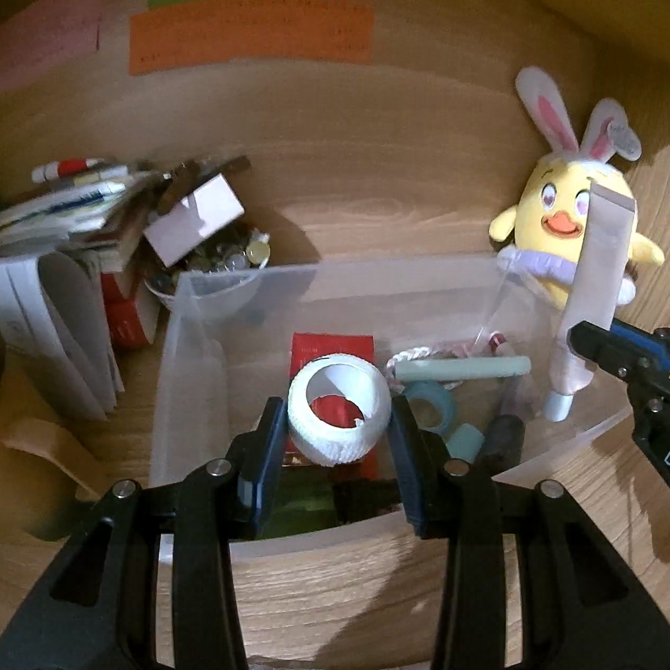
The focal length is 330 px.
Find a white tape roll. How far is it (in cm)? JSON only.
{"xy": [349, 377], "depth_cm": 12.4}
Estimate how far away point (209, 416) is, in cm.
17.7
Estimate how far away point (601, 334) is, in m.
0.122
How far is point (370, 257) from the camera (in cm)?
35.9
